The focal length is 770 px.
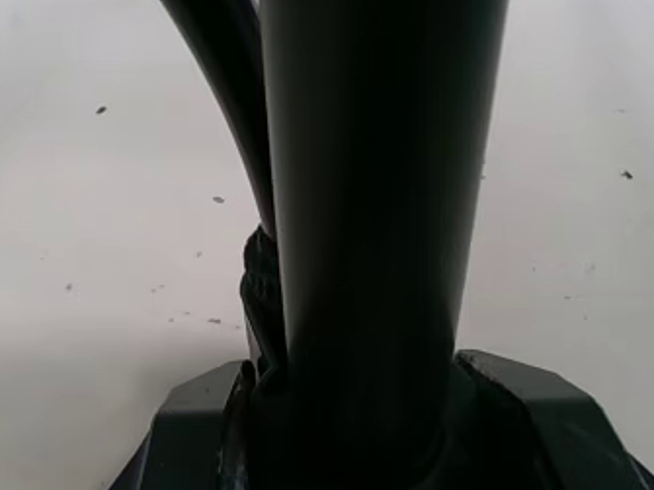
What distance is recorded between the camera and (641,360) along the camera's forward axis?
12.5 cm

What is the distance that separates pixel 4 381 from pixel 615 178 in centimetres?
12.3

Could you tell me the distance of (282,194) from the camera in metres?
0.064

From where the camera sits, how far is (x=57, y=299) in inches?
4.94

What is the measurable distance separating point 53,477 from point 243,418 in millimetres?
40

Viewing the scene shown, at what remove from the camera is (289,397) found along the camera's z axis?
7.9 cm

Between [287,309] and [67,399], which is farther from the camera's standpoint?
[67,399]

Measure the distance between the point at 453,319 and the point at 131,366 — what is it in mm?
64

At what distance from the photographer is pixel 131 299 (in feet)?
0.414

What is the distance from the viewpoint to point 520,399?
7.6 cm

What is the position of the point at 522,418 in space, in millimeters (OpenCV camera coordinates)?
(19, 17, 74)

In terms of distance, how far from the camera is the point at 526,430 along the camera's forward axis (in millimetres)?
73

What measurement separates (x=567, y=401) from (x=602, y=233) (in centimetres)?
8.0

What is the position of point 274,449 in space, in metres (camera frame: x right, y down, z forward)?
(-0.005, 0.021, 0.078)

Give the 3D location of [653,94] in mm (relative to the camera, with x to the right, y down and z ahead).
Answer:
(76, -35, 185)

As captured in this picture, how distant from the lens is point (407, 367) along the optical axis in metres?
0.069

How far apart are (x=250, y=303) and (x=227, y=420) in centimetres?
1.8

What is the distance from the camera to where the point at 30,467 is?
10.3cm

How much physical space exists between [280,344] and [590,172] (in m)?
0.101
